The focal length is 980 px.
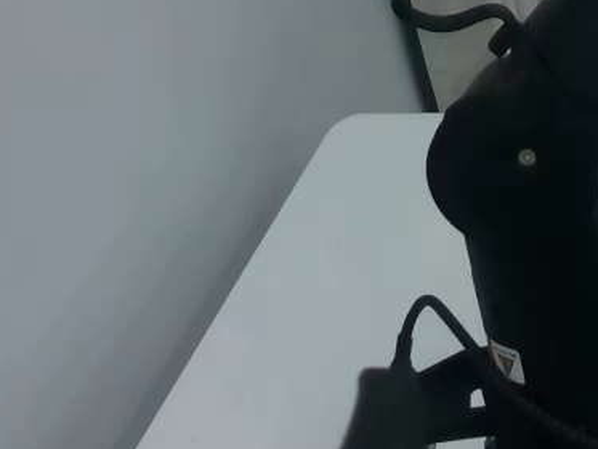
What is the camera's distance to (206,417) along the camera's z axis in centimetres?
76.9

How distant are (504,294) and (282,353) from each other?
42.2cm

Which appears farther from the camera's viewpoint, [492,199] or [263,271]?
[263,271]

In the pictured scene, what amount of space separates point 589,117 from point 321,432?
17.21 inches

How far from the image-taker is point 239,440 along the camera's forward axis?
0.740 meters

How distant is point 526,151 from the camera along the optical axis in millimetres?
344

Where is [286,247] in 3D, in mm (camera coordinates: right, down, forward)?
(-11, 21, 870)

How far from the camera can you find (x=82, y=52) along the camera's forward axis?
2.704 feet

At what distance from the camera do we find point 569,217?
353mm

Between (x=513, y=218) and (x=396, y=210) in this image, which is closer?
(x=513, y=218)

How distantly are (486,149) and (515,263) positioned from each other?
0.049 metres

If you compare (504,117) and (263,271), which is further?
(263,271)

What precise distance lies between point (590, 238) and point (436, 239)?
45.1 cm

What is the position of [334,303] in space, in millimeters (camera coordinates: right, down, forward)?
(29, 65, 803)

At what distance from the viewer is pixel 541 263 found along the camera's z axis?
0.367 metres

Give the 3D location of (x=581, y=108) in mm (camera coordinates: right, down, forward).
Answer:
(95, -39, 330)

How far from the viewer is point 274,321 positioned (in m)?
0.814

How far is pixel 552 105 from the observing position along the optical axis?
33.4 centimetres

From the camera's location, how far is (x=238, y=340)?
814 millimetres

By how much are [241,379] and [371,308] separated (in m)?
0.118

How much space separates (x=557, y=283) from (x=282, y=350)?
441 mm
